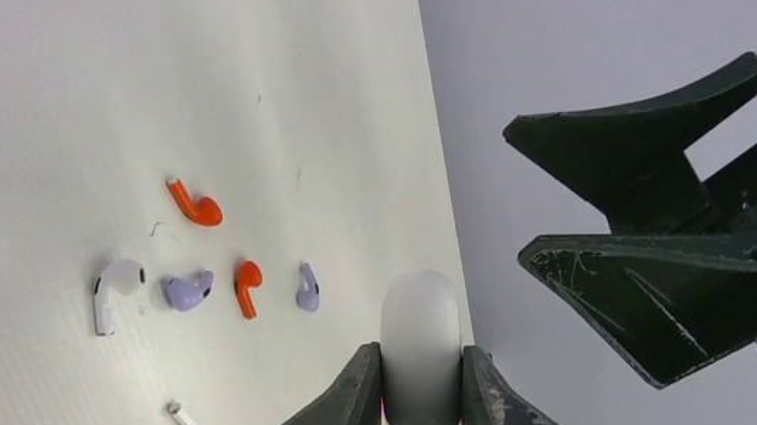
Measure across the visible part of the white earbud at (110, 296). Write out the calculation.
True span ≈ 2.9 cm
Edge pixels: (95, 322), (132, 260)
Span in the image = √((132 − 95)² + (322 − 260)²) = 72 px
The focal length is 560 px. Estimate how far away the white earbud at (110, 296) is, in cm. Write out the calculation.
Depth = focal length × true span ÷ span in the image = 560 × 2.9 ÷ 72 = 22.6 cm
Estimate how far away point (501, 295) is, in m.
0.838
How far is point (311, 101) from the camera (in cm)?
40.2
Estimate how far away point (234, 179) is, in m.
0.313
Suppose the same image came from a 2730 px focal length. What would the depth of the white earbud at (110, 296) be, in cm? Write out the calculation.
Depth = focal length × true span ÷ span in the image = 2730 × 2.9 ÷ 72 = 110.0 cm
